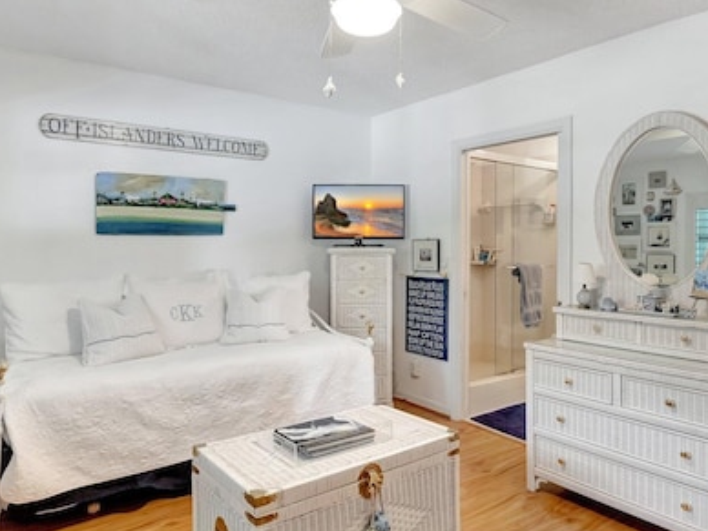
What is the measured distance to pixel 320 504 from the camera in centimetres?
171

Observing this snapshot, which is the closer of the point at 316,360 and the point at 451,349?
the point at 316,360

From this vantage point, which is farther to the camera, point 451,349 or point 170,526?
point 451,349

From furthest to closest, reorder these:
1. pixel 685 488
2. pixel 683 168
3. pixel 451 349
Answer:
pixel 451 349 → pixel 683 168 → pixel 685 488

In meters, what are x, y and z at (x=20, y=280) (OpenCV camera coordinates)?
(-1.95, 0.08, 3.16)

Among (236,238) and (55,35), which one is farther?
(236,238)

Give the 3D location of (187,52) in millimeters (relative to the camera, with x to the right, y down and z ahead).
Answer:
(-961, -1230, 3083)

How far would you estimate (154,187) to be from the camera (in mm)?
3552

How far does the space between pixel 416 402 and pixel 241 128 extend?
2.47 m

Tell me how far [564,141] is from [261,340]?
84.4 inches

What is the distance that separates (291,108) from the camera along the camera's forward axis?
4164 mm

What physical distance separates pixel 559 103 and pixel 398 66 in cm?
98

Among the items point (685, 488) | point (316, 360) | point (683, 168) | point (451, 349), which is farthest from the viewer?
point (451, 349)

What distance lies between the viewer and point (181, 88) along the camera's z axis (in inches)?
144

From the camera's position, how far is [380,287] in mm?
4013

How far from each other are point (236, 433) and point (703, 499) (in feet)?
6.87

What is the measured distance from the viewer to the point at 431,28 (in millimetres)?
2698

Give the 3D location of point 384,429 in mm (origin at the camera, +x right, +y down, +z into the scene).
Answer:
(119, 648, 2127)

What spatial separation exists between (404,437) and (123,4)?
7.50 ft

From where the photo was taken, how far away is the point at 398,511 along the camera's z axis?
75.3 inches

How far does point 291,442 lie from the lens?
1.91 metres

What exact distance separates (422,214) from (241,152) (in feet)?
4.69

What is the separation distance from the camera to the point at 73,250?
10.9 feet
